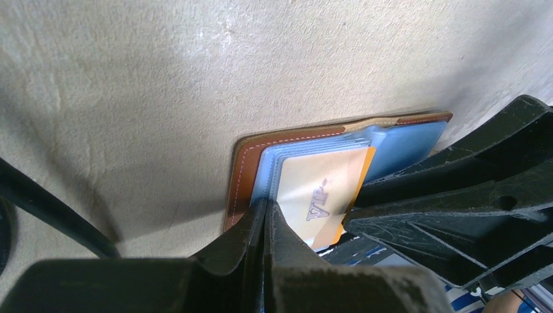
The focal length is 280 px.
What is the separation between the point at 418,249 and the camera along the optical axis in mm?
170

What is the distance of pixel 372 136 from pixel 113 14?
126mm

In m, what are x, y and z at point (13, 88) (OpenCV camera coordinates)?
(-0.065, -0.017, 0.067)

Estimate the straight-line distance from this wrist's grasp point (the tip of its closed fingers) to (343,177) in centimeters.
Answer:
4.7

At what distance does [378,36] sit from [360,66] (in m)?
0.014

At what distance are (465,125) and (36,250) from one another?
0.296m

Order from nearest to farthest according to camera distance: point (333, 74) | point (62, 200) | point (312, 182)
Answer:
point (62, 200) → point (333, 74) → point (312, 182)

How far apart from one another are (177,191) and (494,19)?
194 mm

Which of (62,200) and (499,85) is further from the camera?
(499,85)

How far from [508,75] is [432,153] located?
83mm

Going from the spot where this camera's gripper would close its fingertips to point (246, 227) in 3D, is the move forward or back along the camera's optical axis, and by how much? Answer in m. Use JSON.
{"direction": "back", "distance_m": 0.048}

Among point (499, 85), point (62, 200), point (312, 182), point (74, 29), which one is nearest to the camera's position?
point (74, 29)

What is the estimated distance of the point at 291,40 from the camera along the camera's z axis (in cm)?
9.9

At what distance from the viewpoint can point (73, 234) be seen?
8.8 centimetres

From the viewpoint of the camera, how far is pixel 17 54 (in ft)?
0.209

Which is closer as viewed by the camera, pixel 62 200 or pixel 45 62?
pixel 45 62

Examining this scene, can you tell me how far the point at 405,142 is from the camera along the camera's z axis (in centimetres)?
17.3

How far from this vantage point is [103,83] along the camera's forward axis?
77mm

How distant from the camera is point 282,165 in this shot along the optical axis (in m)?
0.132

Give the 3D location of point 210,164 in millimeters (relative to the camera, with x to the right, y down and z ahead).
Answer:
(-29, 2, 117)

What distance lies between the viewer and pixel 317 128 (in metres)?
0.135

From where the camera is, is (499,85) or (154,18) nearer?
(154,18)

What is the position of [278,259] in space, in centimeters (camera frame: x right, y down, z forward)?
(-0.1, 2.7, 7.4)

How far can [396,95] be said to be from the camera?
0.156 m

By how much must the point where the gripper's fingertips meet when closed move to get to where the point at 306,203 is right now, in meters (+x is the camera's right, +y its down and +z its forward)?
(0.023, 0.001, 0.010)

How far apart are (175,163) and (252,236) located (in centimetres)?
4.2

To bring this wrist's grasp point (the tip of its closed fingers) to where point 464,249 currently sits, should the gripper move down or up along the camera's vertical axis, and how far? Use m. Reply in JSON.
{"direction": "down", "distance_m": 0.027}
